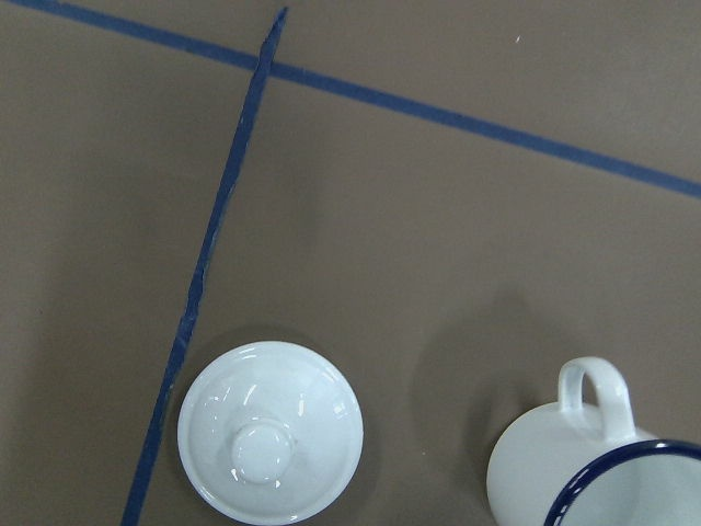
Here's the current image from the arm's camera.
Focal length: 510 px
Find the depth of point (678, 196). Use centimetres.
approx. 31.6 cm
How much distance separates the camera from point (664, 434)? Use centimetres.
approx. 31.3 cm
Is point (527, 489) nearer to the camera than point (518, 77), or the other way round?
point (527, 489)
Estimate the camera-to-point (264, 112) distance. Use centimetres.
approx. 31.1 cm
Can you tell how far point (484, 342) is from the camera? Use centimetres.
approx. 31.2 cm
